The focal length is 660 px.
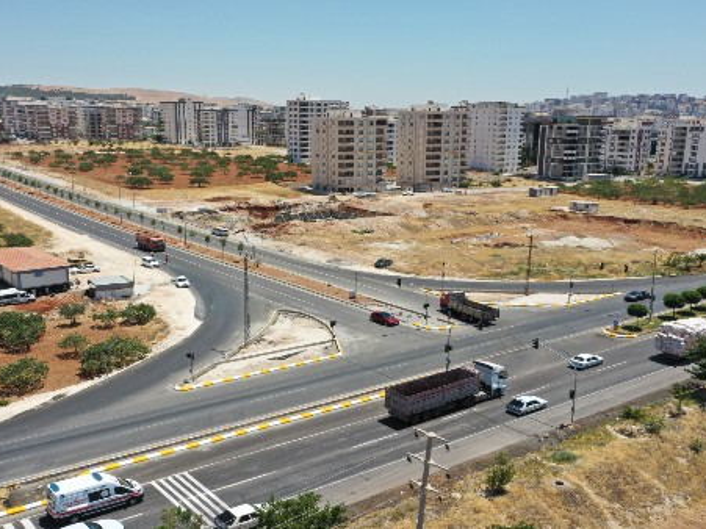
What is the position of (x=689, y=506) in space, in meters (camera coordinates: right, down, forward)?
(20.73, 14.92, 41.55)

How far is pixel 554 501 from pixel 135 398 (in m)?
30.3

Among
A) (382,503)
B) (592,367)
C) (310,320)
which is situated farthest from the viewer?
(310,320)

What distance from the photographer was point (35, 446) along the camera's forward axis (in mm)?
41587

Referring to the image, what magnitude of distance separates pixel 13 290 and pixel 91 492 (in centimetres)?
4545

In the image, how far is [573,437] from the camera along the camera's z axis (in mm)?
44952

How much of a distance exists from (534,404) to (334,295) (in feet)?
112

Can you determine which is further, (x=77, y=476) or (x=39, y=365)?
(x=39, y=365)

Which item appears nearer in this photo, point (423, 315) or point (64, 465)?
point (64, 465)

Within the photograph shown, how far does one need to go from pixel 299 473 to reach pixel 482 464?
1126 centimetres

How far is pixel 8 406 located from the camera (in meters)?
47.4

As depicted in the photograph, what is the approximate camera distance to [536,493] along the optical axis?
38.5m

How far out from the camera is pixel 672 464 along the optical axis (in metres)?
44.5

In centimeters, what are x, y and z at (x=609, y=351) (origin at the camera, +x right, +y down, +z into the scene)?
(2380, 807, 6233)

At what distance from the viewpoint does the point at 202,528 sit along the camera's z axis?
33396 millimetres

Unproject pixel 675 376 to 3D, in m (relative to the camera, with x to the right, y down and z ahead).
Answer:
(27.06, 9.41, 56.57)

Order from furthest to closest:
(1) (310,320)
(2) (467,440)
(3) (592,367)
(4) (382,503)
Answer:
(1) (310,320)
(3) (592,367)
(2) (467,440)
(4) (382,503)

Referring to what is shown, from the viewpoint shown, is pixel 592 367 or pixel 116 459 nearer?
pixel 116 459

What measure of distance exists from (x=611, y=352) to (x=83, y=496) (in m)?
47.1

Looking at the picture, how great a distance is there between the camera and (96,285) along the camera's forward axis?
73.6 meters

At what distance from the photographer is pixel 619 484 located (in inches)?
1626

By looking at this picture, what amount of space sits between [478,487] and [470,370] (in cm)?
1341

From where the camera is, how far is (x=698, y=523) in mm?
39760
